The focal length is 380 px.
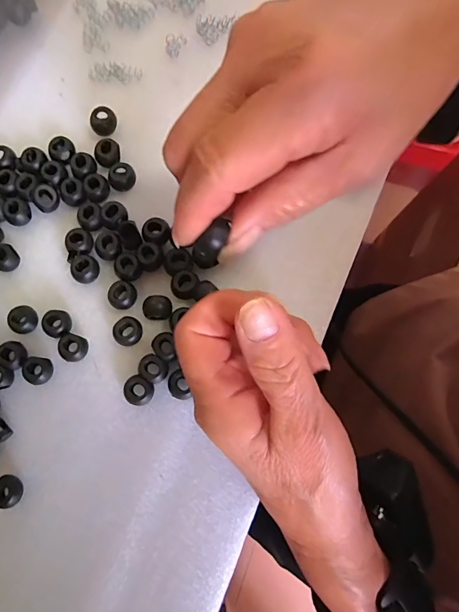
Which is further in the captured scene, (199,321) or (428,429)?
(428,429)

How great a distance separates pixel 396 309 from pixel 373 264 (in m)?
0.49

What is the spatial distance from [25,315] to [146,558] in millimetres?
175

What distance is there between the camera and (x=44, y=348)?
23.9 centimetres

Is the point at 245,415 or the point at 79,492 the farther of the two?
the point at 79,492

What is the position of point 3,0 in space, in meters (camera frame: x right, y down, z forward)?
(-0.187, -0.242, 0.309)

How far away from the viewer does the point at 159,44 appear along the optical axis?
317 mm

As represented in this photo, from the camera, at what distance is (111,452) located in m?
0.23

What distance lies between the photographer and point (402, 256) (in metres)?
0.89

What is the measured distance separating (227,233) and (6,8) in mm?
303

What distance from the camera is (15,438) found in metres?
0.23

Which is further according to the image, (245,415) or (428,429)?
(428,429)

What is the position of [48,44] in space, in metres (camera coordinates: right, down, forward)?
(-0.150, -0.205, 0.309)

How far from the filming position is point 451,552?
0.27 metres

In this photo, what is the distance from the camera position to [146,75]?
30.7 centimetres

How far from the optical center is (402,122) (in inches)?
6.37

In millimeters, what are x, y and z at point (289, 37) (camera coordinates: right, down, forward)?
(16, -82, 133)

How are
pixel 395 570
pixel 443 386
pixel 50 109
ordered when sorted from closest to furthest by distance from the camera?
pixel 395 570, pixel 50 109, pixel 443 386

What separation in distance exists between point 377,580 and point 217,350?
139 millimetres

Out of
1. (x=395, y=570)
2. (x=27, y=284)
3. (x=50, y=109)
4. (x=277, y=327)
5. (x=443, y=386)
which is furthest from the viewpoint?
(x=443, y=386)

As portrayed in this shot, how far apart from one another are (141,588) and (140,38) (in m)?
0.40

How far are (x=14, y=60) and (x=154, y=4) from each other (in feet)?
0.40

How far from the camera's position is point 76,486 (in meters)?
0.23
